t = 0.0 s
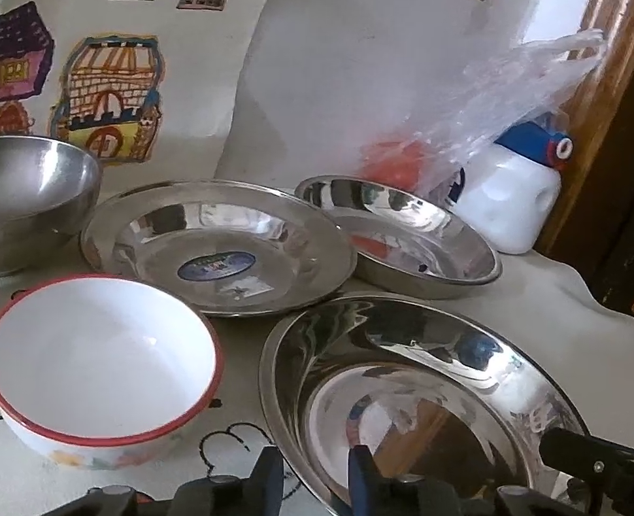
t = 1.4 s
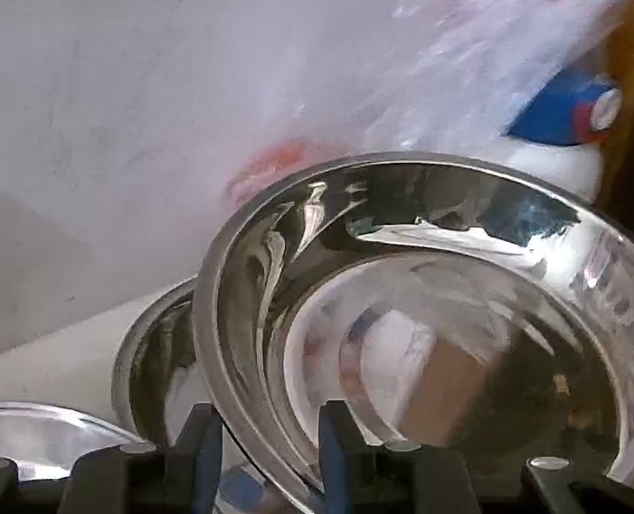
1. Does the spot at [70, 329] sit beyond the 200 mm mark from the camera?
Yes.
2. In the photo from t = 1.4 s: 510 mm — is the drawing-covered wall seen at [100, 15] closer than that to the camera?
Yes.
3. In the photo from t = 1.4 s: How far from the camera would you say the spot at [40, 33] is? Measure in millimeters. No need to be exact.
Approximately 231 mm.
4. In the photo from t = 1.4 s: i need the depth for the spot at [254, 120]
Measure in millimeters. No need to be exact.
Approximately 345 mm.
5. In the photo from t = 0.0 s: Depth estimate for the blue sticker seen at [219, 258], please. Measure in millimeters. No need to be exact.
Approximately 297 mm.
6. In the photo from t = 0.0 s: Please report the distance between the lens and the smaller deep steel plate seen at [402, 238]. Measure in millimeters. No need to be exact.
Approximately 389 mm.
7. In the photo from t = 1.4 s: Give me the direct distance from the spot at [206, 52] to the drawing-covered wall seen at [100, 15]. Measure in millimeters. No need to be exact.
Approximately 62 mm.
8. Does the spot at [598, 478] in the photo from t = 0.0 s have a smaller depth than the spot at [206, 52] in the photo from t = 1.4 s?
Yes.
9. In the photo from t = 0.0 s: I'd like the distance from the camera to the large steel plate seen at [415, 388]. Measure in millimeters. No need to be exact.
Approximately 238 mm.
